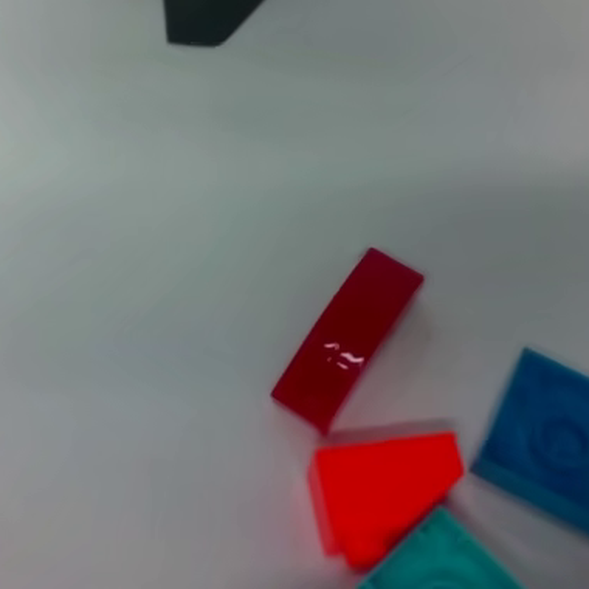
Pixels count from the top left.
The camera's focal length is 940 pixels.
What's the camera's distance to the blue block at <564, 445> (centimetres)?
21.1 centimetres
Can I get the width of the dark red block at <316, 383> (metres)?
0.015 metres
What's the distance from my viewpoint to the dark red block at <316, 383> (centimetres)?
21.9 centimetres
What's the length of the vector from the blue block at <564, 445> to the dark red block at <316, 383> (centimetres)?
5.6 centimetres
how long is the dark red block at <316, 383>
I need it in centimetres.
4.6 centimetres
